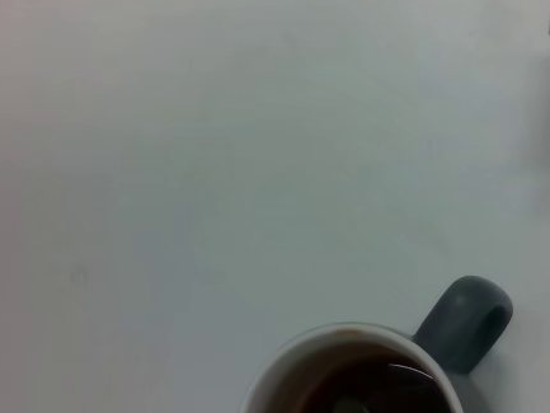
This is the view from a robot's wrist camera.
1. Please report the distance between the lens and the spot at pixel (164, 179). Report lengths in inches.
Its depth is about 16.5 inches.
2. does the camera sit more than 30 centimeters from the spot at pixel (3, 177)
Yes
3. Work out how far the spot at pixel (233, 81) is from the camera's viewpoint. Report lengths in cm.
That's 42.7 centimeters.
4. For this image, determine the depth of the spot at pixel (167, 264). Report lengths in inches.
About 15.8 inches from the camera.
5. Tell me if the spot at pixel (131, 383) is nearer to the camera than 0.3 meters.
No
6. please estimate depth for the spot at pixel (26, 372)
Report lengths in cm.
About 40.4 centimeters.
